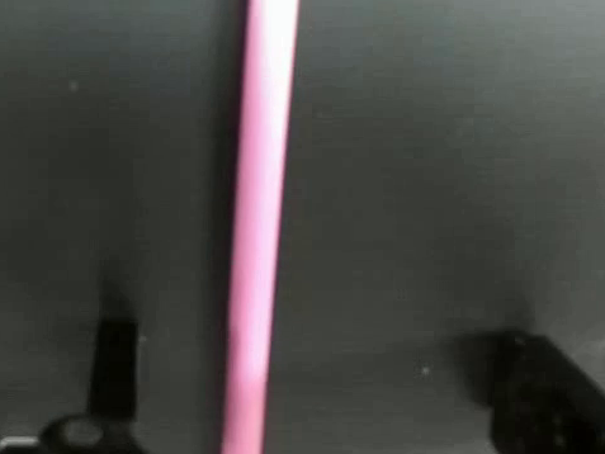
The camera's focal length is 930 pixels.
Q: How far away does the spot at pixel <340, 231> sit from the point where this was shot?
Options: 34.9 cm | 23.7 cm | 16.0 cm
A: 16.0 cm
Q: How far is the spot at pixel <411, 436> to the spot at pixel <589, 227>?
Options: 2.4 cm | 4.9 cm
A: 4.9 cm
Q: So how far away from us is the spot at pixel <251, 354> in this picture?
Options: 29.7 cm | 16.1 cm
A: 16.1 cm
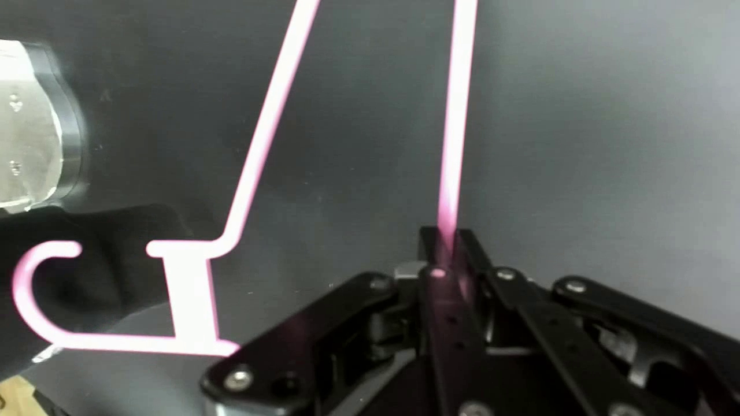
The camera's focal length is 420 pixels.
Q: How far away does the spot at pixel <536, 60> sit from the point where this was shot?
Options: 17.4 cm | 25.3 cm
A: 25.3 cm
Q: How far is the spot at pixel <539, 48> to the spot at pixel <114, 112>?
Options: 67.2 cm | 38.0 cm
A: 38.0 cm
Q: So how far away from us is the spot at pixel <114, 112> in this picture?
Options: 125.0 cm | 23.3 cm | 40.8 cm | 71.4 cm
A: 40.8 cm
